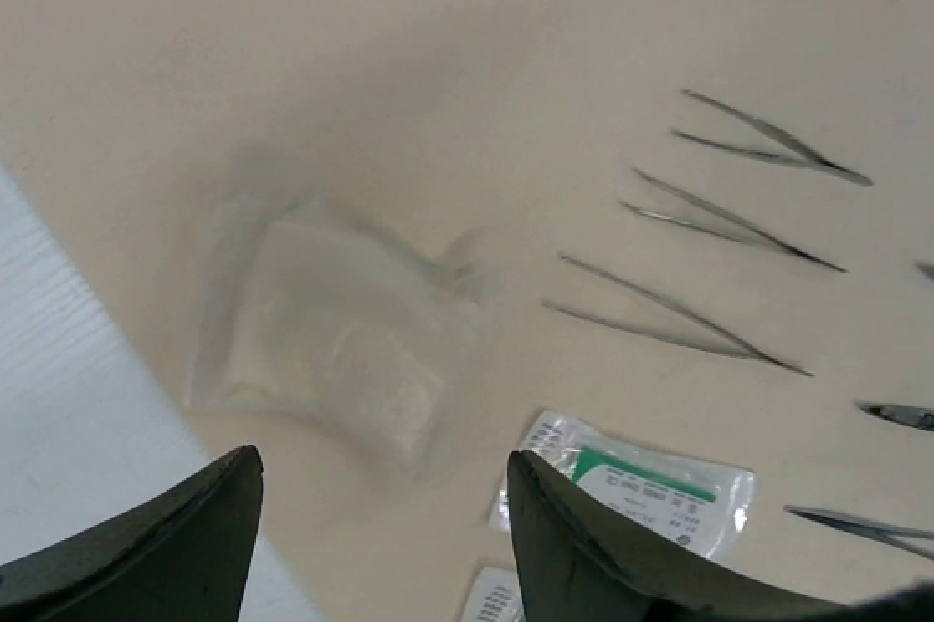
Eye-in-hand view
Operator: Am I to the right of the tweezers at (810,158), meaning I should slide left? Write 1 for yes and 0 for no.
Robot: 0
Operator: Tell me the along-axis distance from the gripper's tips to the tweezers at (810,158). Tell me briefly.
Robot: 17.7 cm along the approach axis.
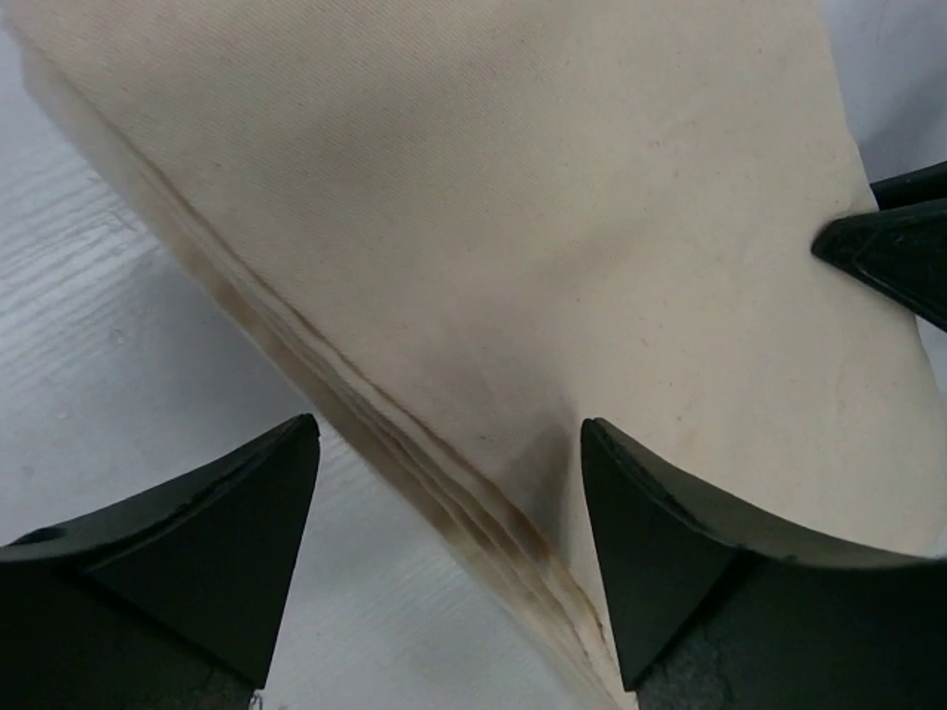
Operator: Am I to the right of the cloth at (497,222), meaning I should slide left? Write 1 for yes and 0 for no.
Robot: 0
Operator: Tell me the along-axis distance from the gripper's tips to the cloth. Tell me briefly.
Robot: 6.5 cm along the approach axis.
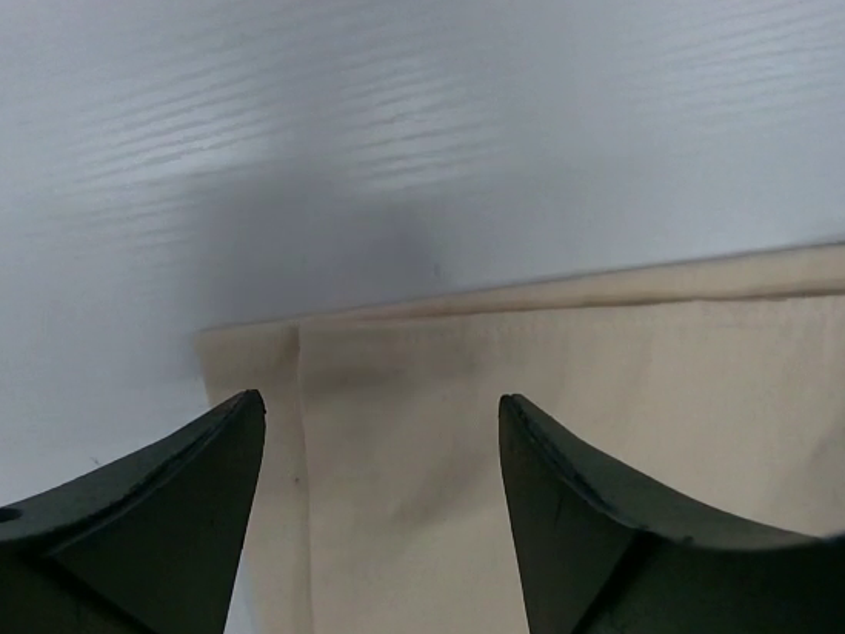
Operator: Am I to the right of the cloth at (739,377), meaning I should slide left? Write 1 for yes and 0 for no.
Robot: 0
Operator: Tell me the along-axis distance from the gripper's tips to the cloth at (739,377). Tell me briefly.
Robot: 3.7 cm along the approach axis.
